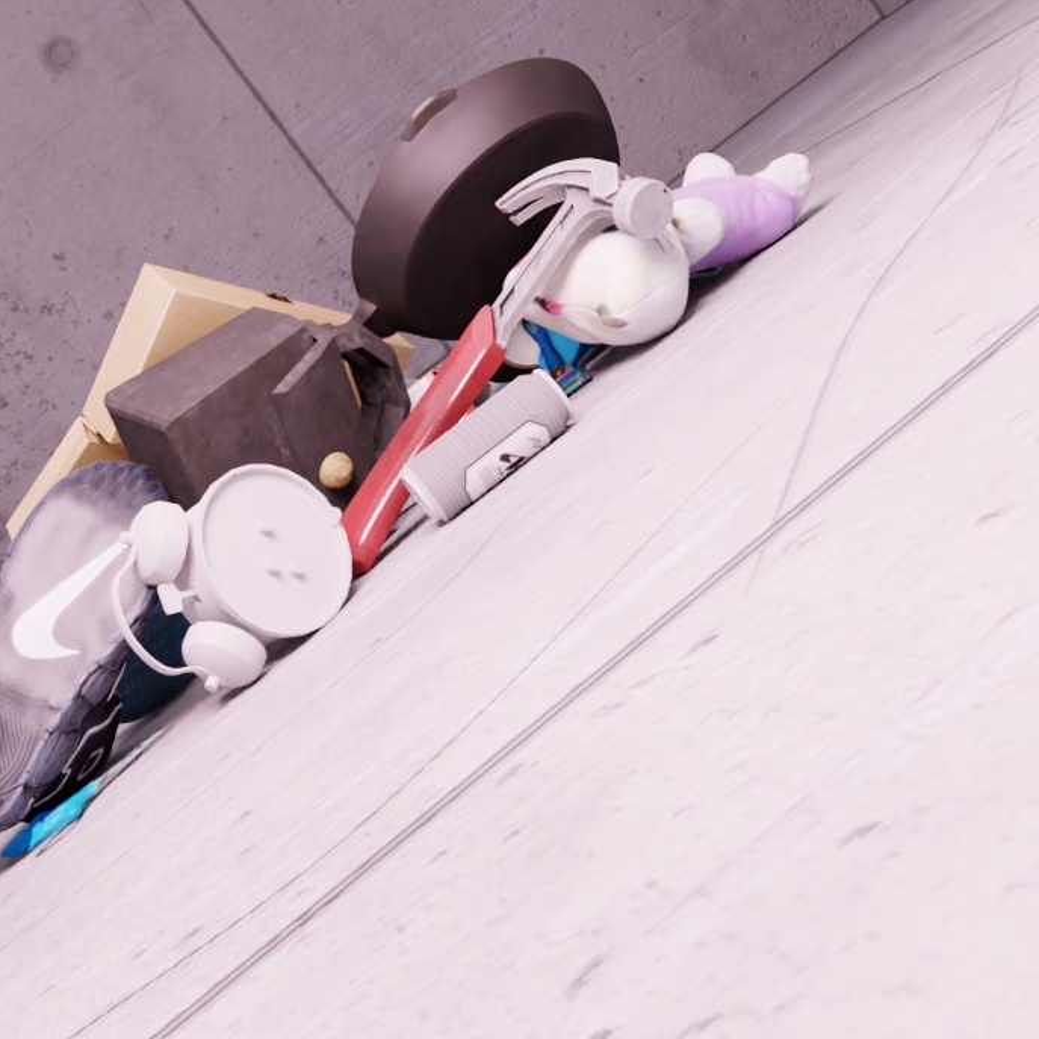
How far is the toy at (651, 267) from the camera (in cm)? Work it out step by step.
Opposite edges: (569, 338), (795, 152)
Real size across the line of sight ≈ 20.3 cm
Apparent size = √((795 − 569)² + (338 − 152)²) = 293 px
Focal length ≈ 1390 px
Distance from the camera = focal length × real size / apparent size = 1390 × 20.3 / 293 = 96.3 cm
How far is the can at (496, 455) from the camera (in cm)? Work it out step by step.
Opposite edges: (415, 500), (561, 389)
Real size across the line of sight ≈ 11.2 cm
Apparent size = √((561 − 415)² + (500 − 389)²) = 183 px
Distance from the camera = focal length × real size / apparent size = 1390 × 11.2 / 183 = 85.1 cm
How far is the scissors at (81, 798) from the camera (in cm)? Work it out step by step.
Opposite edges: (0, 853), (167, 730)
Real size across the line of sight ≈ 12.5 cm
Apparent size = √((167 − 0)² + (853 − 730)²) = 207 px
Distance from the camera = focal length × real size / apparent size = 1390 × 12.5 / 207 = 83.9 cm
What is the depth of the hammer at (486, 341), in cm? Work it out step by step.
Opposite edges: (659, 180), (346, 536)
Real size across the line of sight ≈ 30.8 cm
Apparent size = √((659 − 346)² + (536 − 180)²) = 474 px
Distance from the camera = focal length × real size / apparent size = 1390 × 30.8 / 474 = 90.3 cm
